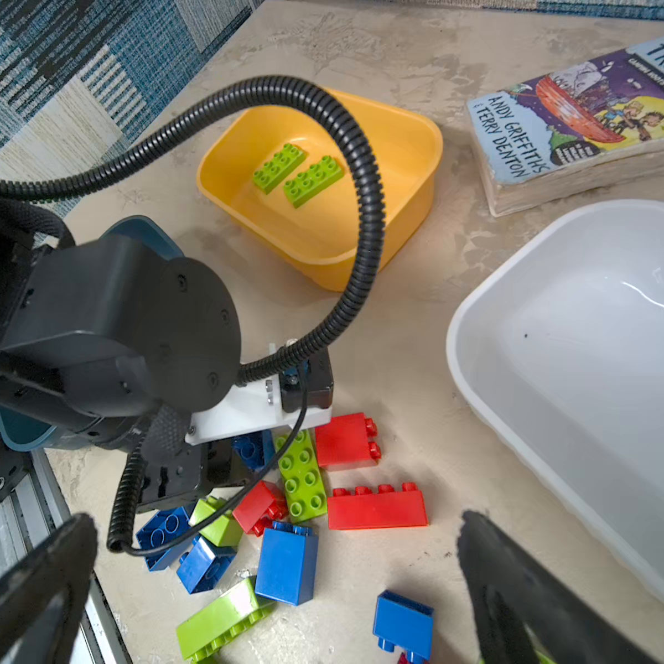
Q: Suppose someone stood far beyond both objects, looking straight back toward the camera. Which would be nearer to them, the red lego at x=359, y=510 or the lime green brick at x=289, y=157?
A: the lime green brick
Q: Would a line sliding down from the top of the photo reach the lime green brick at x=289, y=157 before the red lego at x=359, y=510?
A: yes
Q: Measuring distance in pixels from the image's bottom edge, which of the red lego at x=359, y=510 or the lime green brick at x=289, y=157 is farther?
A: the lime green brick
